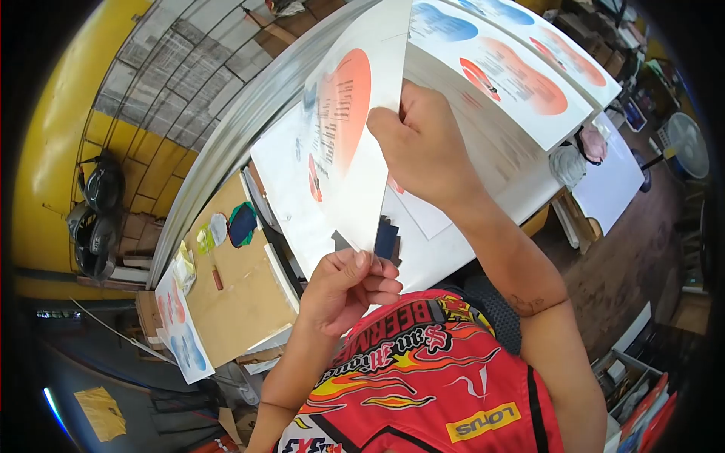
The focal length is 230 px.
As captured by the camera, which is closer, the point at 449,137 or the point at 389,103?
the point at 449,137

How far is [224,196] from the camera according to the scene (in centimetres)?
90.1

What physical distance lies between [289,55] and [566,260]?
1.711 meters

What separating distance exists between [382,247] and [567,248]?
1.262 meters

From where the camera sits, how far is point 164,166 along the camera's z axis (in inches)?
29.44

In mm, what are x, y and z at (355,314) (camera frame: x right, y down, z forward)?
(-13, 91, 266)

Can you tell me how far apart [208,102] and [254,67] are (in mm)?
240

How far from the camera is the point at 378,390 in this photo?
21.1 centimetres

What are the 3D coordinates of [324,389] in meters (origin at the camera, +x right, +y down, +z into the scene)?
(-0.052, 0.188, 0.240)

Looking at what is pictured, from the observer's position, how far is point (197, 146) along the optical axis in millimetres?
787

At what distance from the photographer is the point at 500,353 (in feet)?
0.638

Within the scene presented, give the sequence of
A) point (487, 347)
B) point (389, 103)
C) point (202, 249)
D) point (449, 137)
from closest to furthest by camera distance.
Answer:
1. point (449, 137)
2. point (389, 103)
3. point (487, 347)
4. point (202, 249)

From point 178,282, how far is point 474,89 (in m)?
1.533

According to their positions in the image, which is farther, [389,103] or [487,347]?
[487,347]

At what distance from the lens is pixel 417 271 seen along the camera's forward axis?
600 mm

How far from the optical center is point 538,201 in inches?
20.54

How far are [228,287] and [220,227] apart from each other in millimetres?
270

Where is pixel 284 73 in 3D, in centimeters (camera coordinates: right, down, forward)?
(-29.7, -59.9, 64.4)

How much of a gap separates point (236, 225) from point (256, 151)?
316 millimetres

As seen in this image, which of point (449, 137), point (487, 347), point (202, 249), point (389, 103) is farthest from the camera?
point (202, 249)

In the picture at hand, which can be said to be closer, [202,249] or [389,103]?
[389,103]

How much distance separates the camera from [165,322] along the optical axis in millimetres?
997

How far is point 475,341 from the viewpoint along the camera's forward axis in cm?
23.6
